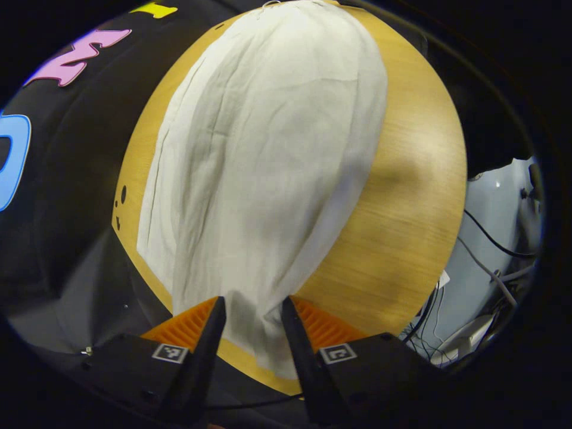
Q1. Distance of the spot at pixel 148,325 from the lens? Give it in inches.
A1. roughly 16 in

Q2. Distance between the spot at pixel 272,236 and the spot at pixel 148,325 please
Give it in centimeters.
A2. roughly 62 cm

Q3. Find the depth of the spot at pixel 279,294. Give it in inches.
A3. roughly 6 in

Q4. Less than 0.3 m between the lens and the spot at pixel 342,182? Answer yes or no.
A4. yes

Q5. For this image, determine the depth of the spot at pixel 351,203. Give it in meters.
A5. roughly 0.13 m

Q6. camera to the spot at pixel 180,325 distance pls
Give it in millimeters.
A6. roughly 84 mm

